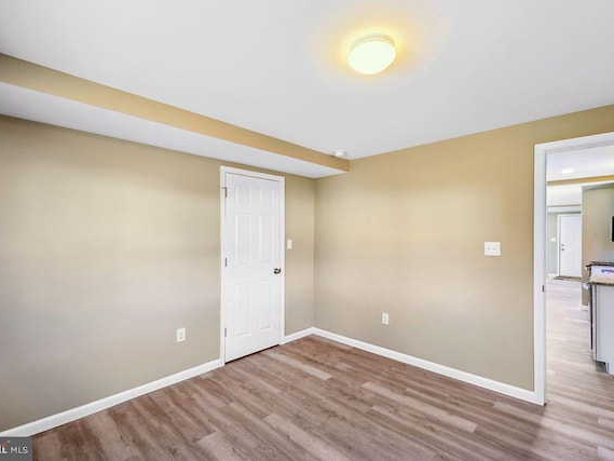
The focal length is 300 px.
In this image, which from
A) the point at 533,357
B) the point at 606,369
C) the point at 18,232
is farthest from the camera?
the point at 606,369

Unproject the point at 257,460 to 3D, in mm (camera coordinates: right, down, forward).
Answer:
(-311, 1435, 1875)

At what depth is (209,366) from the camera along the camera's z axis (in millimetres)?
3055

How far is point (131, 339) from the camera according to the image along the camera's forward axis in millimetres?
2525

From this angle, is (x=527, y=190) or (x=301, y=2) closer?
(x=301, y=2)

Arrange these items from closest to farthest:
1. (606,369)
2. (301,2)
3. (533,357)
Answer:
(301,2)
(533,357)
(606,369)

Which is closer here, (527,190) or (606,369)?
(527,190)

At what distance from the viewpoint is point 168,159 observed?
2.78 m

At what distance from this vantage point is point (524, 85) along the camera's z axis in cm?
193

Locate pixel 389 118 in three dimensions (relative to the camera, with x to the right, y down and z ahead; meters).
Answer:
(0.67, -0.92, 2.47)

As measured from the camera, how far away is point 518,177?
2.59 m

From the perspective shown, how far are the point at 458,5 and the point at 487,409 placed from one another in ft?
8.95

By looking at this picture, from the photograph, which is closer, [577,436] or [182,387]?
[577,436]

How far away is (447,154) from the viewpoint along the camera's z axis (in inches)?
118

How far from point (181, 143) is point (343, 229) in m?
2.16

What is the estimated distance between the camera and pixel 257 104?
7.21 feet

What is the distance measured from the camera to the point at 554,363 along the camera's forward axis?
3253mm

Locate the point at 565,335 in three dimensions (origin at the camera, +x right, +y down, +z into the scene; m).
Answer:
(3.48, 1.41, 4.10)

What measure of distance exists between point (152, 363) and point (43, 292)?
3.43ft

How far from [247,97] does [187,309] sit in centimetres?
201

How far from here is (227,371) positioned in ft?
9.99

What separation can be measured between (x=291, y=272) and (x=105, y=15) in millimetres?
3134

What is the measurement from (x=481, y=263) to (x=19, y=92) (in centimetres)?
357
